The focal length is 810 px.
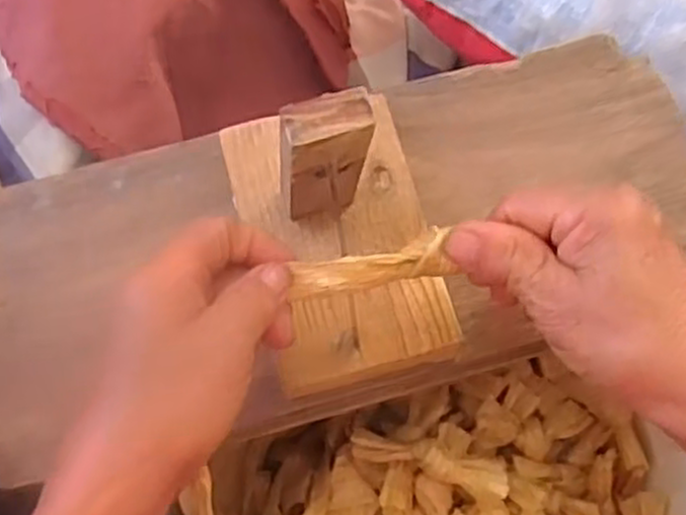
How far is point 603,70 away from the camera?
0.461 m

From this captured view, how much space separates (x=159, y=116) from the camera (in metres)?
0.673

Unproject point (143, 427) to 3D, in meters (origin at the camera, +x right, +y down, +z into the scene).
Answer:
(-0.069, 0.059, 0.273)

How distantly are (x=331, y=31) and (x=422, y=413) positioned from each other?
1.398 ft

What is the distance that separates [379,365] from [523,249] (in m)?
0.092

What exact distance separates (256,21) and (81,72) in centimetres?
18.6

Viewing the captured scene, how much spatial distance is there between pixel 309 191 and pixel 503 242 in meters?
0.085

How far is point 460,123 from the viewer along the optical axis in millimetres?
447

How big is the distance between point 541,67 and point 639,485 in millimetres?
248

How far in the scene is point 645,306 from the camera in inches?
11.66

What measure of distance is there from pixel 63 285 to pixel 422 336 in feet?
0.601

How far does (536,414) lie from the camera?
1.631 feet

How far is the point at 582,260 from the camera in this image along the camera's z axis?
31.3 cm

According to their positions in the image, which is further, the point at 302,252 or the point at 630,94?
the point at 630,94

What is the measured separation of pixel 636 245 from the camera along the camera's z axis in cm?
30.2

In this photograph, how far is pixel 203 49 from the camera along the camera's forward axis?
0.726m

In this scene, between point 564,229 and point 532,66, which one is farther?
point 532,66

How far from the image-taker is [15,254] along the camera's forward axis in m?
0.409

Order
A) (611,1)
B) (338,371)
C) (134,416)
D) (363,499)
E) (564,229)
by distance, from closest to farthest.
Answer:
(134,416), (564,229), (338,371), (363,499), (611,1)

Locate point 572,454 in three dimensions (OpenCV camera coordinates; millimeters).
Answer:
(142, 123, 501)

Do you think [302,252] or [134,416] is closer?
[134,416]

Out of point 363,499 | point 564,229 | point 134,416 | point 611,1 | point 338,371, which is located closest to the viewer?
point 134,416

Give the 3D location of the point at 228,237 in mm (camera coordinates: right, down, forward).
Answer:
(-48, -8, 334)
